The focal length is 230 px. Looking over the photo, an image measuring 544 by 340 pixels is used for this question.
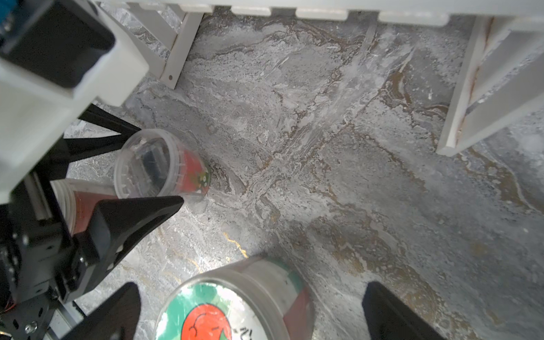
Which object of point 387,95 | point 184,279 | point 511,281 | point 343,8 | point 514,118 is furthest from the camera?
point 184,279

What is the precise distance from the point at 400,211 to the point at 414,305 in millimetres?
61

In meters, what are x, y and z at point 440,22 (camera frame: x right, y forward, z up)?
(0.052, 0.076, 0.043)

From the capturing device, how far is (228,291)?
12.8cm

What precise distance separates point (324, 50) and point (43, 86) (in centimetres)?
21.9

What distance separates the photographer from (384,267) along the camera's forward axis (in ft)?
0.611

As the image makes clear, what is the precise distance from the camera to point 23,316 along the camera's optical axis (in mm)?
270

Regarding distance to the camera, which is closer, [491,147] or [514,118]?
[514,118]

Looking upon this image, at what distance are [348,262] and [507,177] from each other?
0.123m

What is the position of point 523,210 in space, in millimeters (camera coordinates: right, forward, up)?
(167, 171, -25)

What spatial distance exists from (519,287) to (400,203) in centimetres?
7.9

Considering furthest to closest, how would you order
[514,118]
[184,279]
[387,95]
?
[184,279]
[387,95]
[514,118]

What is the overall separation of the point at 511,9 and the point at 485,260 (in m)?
0.164

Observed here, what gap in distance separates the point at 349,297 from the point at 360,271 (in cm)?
2.0

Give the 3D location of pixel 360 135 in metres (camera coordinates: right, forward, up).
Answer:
(0.076, 0.209, 0.028)

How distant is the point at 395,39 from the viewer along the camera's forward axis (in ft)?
0.703

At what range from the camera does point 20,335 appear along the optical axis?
264mm

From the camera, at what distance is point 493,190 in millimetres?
177

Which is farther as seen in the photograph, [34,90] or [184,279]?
[184,279]

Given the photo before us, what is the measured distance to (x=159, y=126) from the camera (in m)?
0.278

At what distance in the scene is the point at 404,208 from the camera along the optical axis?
19.0cm

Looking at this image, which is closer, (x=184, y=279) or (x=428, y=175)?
(x=428, y=175)

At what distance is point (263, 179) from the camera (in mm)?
227
